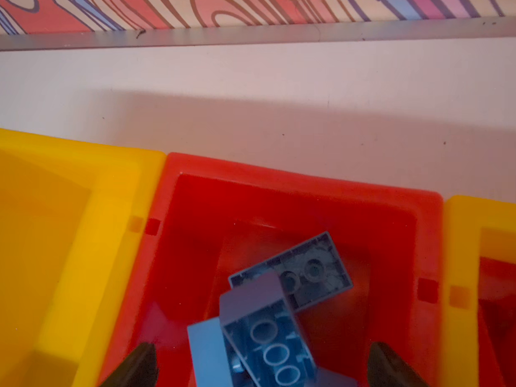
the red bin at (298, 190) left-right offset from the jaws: 0.7 inches to the right
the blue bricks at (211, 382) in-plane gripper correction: 0.9 inches to the left, then 2.1 inches down
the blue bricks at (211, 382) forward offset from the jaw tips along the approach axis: 1.0 inches
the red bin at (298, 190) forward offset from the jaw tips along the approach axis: 1.8 inches
